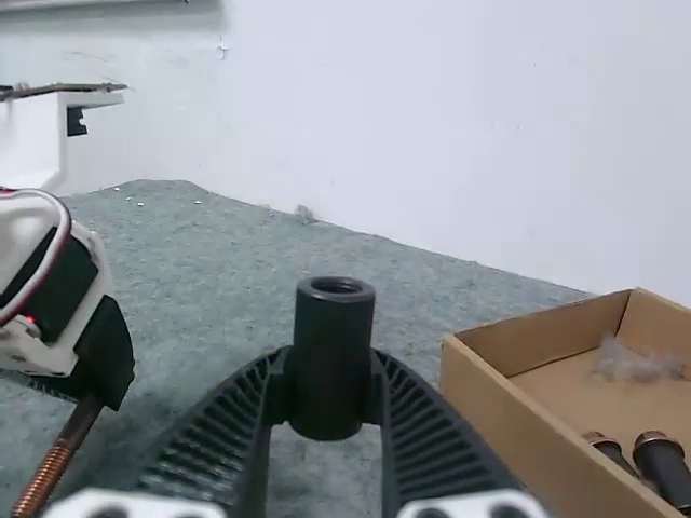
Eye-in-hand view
- real distance the point at (118, 130) to the sleeve at (335, 350): 0.68 metres
- the point at (416, 25) depth beyond the sleeve at (335, 350): 0.30 metres
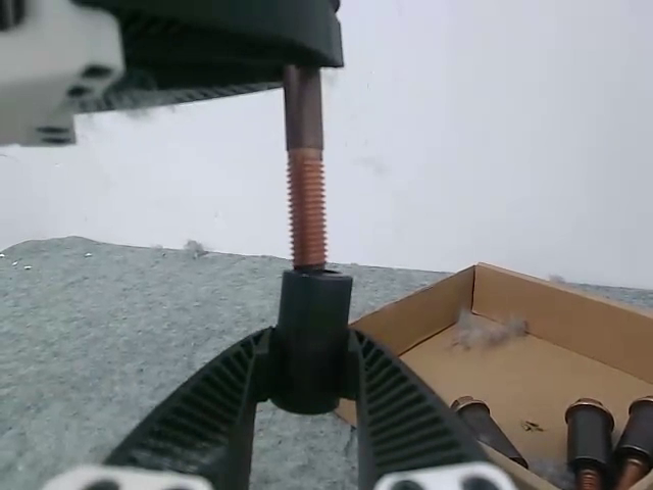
- real distance the point at (405, 77) to the black sleeve at (314, 327): 0.32 metres
- the point at (41, 166) depth beyond the point at (506, 173): 0.22 metres
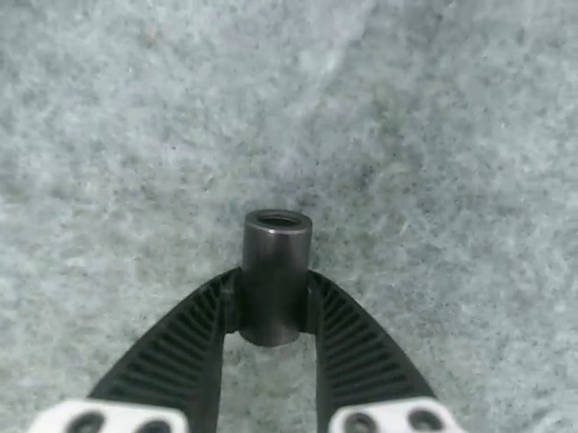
- real distance the dark sleeve at (276, 258) to the point at (375, 84): 0.06 metres
